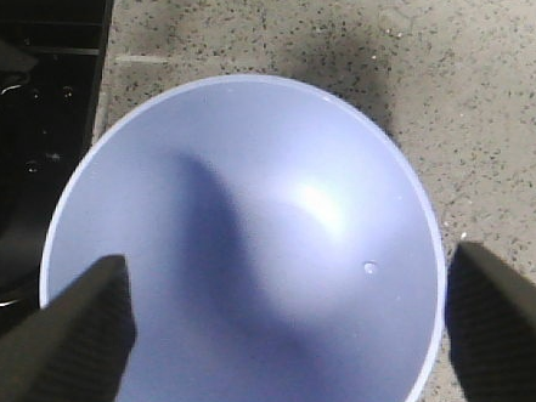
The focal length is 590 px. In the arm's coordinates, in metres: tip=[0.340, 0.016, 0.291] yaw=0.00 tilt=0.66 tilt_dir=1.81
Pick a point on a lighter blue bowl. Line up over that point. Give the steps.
Lighter blue bowl: pixel (269, 219)
Going straight down, the gripper lands at: (356, 295)
Offset right in the picture ≈ -0.039 m
Offset up in the picture ≈ 0.035 m
Picture right, in the arm's axes = (cos(yaw), sin(yaw)) = (cos(0.00), sin(0.00)) = (1.000, 0.000)
Picture up, in the arm's axes = (-sin(yaw), cos(yaw)) = (0.000, 1.000)
Move = offset right × picture right + offset up × picture up = -0.039 × (1.000, 0.000) + 0.035 × (0.000, 1.000) = (-0.039, 0.035) m
Target = tip + move = (0.340, 0.016) + (-0.039, 0.035) = (0.301, 0.051) m
Length of the move = √((-0.039)² + 0.035²) = 0.052 m
Lined up to begin with (within 0.02 m)? 0.052 ≥ 0.02, so no
